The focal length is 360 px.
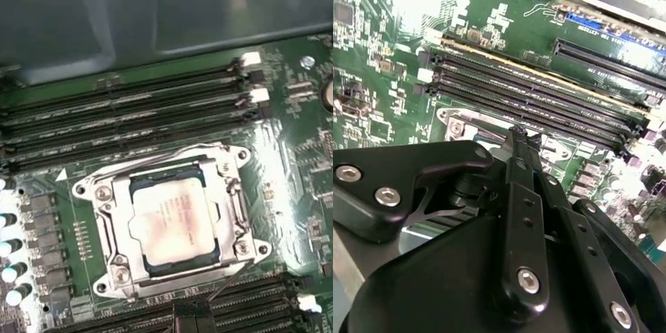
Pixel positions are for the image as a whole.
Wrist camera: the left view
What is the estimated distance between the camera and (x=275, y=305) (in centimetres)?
20.2

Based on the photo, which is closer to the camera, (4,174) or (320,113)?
(4,174)

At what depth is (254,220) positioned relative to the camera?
20.8cm

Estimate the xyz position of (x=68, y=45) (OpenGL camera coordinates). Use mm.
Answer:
(-46, 58, -175)

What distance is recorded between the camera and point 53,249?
196mm

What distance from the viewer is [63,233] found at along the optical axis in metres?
0.200

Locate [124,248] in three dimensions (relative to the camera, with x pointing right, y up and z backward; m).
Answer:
(-0.023, -0.045, -0.197)

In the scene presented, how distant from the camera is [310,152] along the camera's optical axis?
8.41 inches

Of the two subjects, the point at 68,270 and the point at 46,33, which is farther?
the point at 68,270

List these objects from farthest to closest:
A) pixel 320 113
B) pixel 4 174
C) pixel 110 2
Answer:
pixel 320 113 → pixel 4 174 → pixel 110 2

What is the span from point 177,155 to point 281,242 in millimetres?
79

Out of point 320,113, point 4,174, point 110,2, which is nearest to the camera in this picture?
point 110,2

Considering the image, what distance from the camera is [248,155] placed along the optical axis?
210mm

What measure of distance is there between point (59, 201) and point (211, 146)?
0.090 m

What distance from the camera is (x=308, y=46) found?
21.9 cm

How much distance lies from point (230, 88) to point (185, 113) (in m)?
0.030

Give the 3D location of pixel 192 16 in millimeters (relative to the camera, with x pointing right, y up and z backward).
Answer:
(12, 69, -169)

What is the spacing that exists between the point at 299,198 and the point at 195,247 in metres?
0.069

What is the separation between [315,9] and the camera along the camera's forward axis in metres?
0.189

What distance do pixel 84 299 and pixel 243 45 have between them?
0.566ft

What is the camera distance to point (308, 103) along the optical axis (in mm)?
216

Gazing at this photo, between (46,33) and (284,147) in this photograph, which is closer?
(46,33)

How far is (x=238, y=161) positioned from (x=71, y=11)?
118 millimetres
